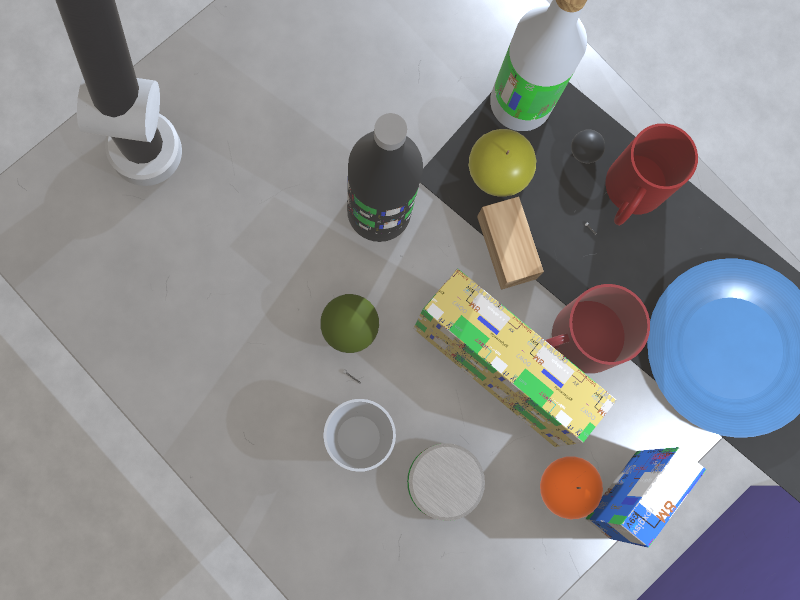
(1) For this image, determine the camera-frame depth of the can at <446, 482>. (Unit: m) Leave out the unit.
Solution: 1.19
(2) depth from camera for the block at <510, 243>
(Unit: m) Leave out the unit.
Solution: 1.22
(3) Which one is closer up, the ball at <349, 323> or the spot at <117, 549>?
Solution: ball at <349, 323>
